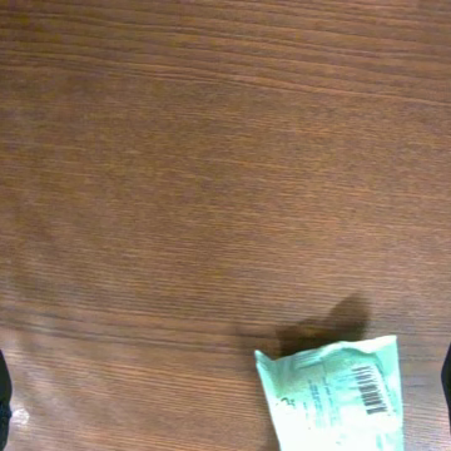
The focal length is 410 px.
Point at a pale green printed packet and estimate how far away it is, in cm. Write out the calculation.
Position in the image: (331, 386)
Endpoints: (269, 407), (401, 392)
Apparent span = sqrt((401 - 269)^2 + (407 - 392)^2) = 133 px
Actual span: about 7.1 cm
Distance from the camera = focal length * actual span / apparent span = 410 * 7.1 / 133 = 21.9 cm
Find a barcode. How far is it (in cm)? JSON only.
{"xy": [367, 373], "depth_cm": 21.9}
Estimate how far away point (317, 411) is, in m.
0.212
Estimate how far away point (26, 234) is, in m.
0.254
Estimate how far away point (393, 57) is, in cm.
23.1
